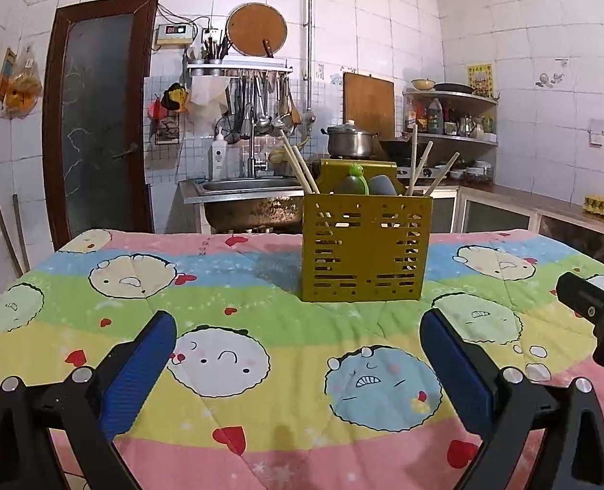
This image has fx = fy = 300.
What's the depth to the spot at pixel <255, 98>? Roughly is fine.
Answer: 57 in
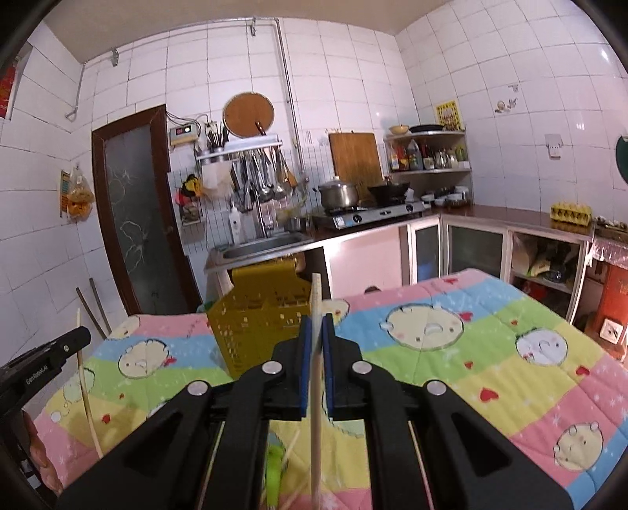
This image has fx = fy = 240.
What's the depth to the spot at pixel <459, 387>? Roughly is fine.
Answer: 10 in
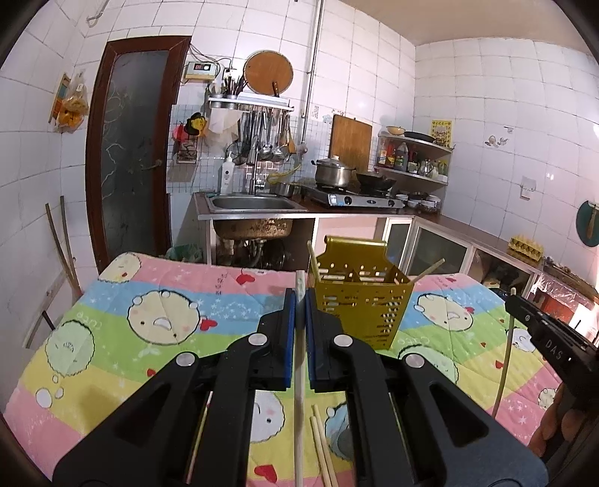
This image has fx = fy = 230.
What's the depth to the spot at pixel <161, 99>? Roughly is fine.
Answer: 43 in
